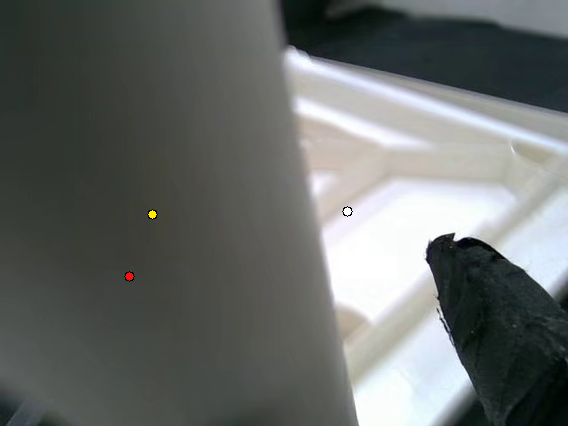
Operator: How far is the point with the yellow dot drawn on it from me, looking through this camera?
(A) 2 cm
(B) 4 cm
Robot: (B)
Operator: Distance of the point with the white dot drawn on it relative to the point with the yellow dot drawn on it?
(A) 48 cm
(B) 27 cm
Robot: (B)
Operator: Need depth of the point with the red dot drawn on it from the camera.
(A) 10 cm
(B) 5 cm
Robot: (B)
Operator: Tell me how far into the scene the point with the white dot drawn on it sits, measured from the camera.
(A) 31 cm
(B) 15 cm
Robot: (A)
